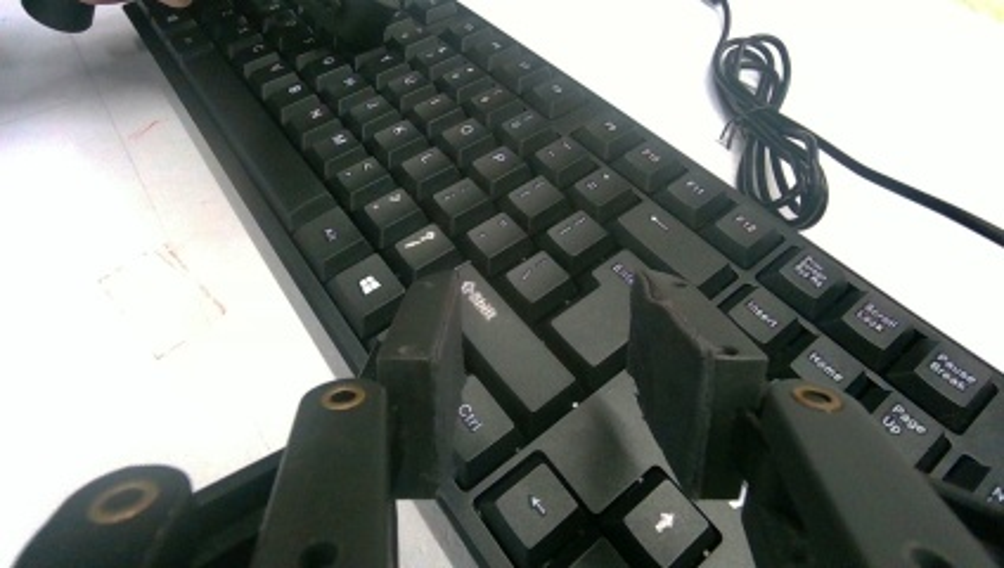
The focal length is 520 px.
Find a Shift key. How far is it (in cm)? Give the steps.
Pixel: (531, 384)
Endpoints: (474, 373), (527, 325)
Apparent size = √((527 - 474)² + (373 - 325)²) = 72 px
Real size ≈ 1.8 cm
Depth = focal length × real size / apparent size = 520 × 1.8 / 72 = 13.0 cm
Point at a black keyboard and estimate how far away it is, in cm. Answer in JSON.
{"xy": [422, 157], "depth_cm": 17.1}
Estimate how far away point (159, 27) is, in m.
0.23
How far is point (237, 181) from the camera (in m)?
0.18
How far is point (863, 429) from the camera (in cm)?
6.1
